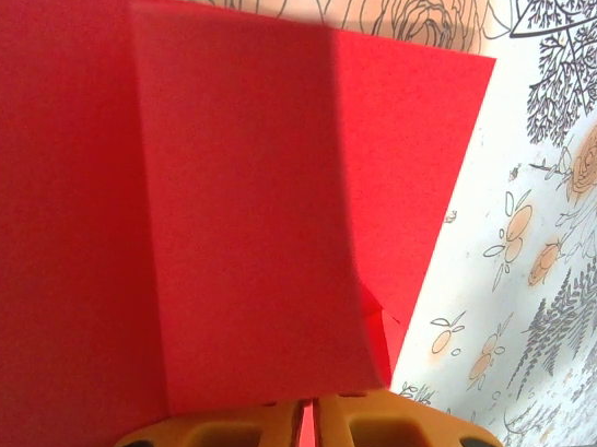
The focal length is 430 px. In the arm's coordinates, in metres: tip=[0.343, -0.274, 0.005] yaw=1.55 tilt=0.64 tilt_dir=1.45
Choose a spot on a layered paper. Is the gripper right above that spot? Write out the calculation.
Layered paper: pixel (246, 212)
Spot straight below the gripper: (302, 391)
Offset right in the image ~ -0.012 m
Offset up in the image ~ 0.050 m
Image right, in the arm's axes = (cos(yaw), sin(yaw)) = (cos(1.55), sin(1.55)) = (0.021, 1.000)
Image up, in the arm's axes = (-sin(yaw), cos(yaw)) = (-1.000, 0.021)
Move = offset right * image right + offset up * image up = -0.012 * (0.021, 1.000) + 0.050 * (-1.000, 0.021) = (-0.050, -0.011) m
Target = tip + move = (0.343, -0.274) + (-0.050, -0.011) = (0.293, -0.285) m
Length of the move = sqrt((-0.050)**2 + (-0.011)**2) = 0.051 m
Lined up (within 0.02 m)? 0.051 >= 0.02, so no
